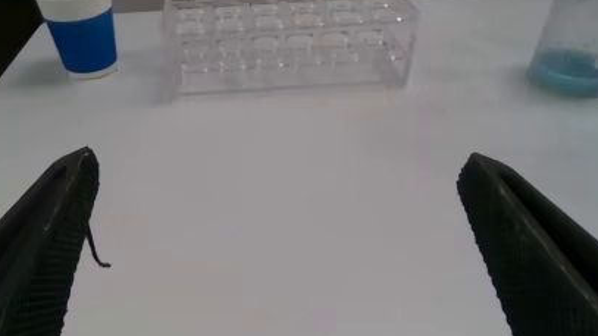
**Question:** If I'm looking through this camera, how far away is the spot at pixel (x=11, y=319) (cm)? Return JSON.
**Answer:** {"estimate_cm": 6.6}

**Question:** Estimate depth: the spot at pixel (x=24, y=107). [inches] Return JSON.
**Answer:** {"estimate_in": 17.5}

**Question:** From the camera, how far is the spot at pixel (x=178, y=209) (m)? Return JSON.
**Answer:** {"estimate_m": 0.344}

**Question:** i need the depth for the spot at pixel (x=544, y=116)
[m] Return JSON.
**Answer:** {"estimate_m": 0.454}

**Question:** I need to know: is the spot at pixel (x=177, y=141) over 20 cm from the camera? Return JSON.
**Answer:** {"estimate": true}

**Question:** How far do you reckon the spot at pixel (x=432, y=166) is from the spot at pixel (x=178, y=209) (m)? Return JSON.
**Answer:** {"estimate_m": 0.203}

